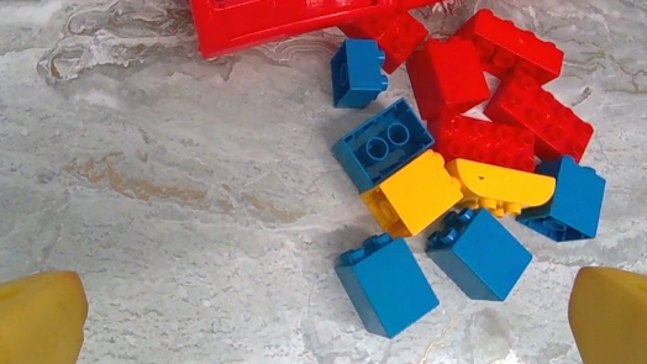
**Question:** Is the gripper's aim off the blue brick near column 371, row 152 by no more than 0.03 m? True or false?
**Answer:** false

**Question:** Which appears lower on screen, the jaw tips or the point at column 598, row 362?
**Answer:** the point at column 598, row 362

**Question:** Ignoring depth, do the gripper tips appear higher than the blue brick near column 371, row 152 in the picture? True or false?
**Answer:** false

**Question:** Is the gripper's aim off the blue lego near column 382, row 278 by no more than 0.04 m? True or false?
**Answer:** false

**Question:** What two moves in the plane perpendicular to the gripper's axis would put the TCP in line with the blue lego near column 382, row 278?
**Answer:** right: 3 cm, down: 10 cm

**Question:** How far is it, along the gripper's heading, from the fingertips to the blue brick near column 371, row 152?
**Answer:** 17 cm

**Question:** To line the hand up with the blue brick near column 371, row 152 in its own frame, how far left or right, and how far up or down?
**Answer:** right: 3 cm, down: 7 cm

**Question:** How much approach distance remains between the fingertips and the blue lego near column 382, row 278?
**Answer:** 11 cm

